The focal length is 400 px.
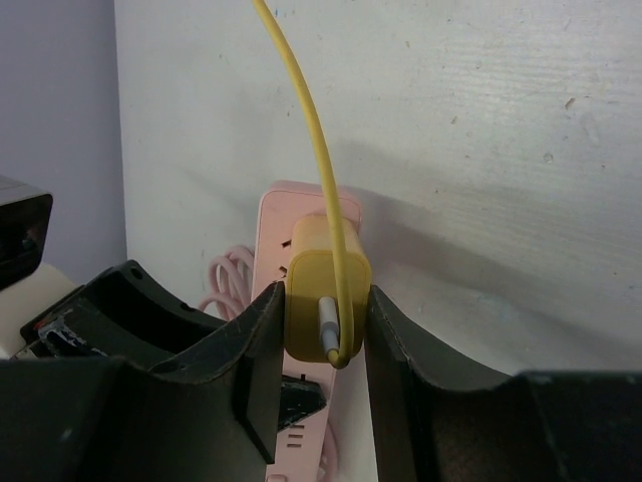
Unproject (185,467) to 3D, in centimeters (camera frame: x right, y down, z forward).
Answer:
(-2.1, 3.2, 5.6)

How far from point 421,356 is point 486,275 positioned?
0.326 ft

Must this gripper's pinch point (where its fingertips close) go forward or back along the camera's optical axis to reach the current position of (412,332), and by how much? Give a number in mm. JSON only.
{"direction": "back", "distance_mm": 53}

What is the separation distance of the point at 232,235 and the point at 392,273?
6.72 inches

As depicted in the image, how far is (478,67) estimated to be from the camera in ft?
0.51

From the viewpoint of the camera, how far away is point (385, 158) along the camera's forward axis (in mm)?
198

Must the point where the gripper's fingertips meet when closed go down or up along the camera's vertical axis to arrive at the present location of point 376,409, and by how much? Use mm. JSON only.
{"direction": "down", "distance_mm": 25}

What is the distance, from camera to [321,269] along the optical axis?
5.07 inches

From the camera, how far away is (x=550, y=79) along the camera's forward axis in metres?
0.14

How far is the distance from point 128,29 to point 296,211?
43.4cm

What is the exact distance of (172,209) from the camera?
0.42m

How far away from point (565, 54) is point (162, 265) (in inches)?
17.91

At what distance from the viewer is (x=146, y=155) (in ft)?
1.52

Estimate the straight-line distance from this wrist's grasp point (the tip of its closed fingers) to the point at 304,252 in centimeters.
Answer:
2.8

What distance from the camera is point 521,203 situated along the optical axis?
151mm

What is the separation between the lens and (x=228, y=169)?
0.32 m

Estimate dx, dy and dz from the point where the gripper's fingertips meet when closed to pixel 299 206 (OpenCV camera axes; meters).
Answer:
(-0.011, -0.035, 0.014)

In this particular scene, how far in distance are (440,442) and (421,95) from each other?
0.16 meters

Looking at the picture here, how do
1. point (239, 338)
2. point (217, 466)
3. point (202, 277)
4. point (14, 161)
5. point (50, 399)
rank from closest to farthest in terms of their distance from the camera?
point (50, 399) < point (217, 466) < point (239, 338) < point (202, 277) < point (14, 161)

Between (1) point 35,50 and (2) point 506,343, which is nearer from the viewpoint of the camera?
(2) point 506,343

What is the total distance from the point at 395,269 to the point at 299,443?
10.2cm

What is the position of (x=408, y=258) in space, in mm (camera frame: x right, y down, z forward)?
(39, 6, 195)

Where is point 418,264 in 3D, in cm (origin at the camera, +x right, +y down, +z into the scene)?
(4.3, 0.8, 19.1)

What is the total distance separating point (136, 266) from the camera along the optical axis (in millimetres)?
219

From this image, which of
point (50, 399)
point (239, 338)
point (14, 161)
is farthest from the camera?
point (14, 161)

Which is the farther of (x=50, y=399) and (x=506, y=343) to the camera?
(x=506, y=343)

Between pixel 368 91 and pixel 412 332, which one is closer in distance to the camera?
pixel 412 332
